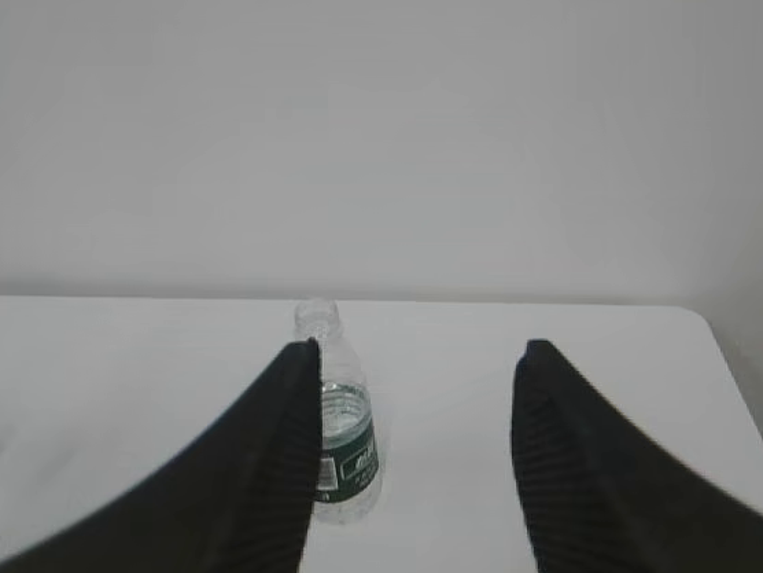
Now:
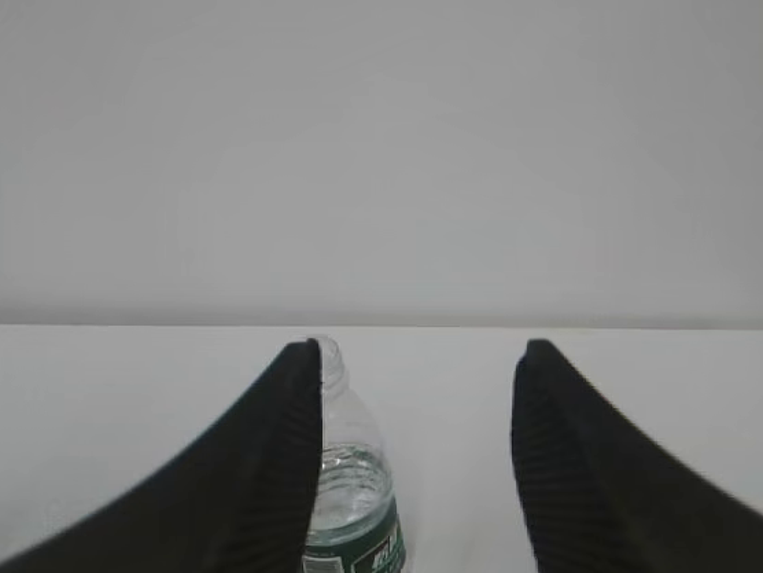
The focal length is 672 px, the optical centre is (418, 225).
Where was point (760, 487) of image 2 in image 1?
[644, 422]
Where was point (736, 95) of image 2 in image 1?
[641, 125]
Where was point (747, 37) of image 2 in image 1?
[649, 83]
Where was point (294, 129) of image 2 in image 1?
[294, 139]
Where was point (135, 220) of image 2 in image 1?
[156, 208]
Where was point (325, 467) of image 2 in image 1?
[324, 395]
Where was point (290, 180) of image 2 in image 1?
[288, 179]
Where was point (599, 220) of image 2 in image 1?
[537, 218]
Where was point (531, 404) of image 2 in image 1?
on the gripper
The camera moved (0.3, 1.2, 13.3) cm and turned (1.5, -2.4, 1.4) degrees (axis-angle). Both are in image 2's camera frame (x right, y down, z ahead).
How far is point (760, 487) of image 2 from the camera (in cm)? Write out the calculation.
Match in image 1: (644, 422)
Lens distortion: small
With the camera's turn undone = (644, 422) rotated by (-1.5, 2.4, -1.4) degrees = (683, 438)
Disparity in x = 683 - 760 = -77 px
Pixels from centre = 683 - 418 = 265 px
Depth = (focal length · move right - pixels from centre · move ahead) / disparity = (672 · 0.3 - 265 · 13.3) / (-77) = (201.6 - 3524.5) / (-77) = -3322.9 / (-77) = 43.2 cm
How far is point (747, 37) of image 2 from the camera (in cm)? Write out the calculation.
Match in image 1: (649, 83)
Lens distortion: small
With the camera's turn undone = (649, 83) rotated by (-1.5, 2.4, -1.4) degrees = (676, 93)
Disparity in x = 676 - 747 = -71 px
Pixels from centre = 676 - 418 = 258 px
Depth = (focal length · move right - pixels from centre · move ahead) / disparity = (672 · 0.3 - 258 · 13.3) / (-71) = (201.6 - 3431.4) / (-71) = -3229.8 / (-71) = 45.5 cm
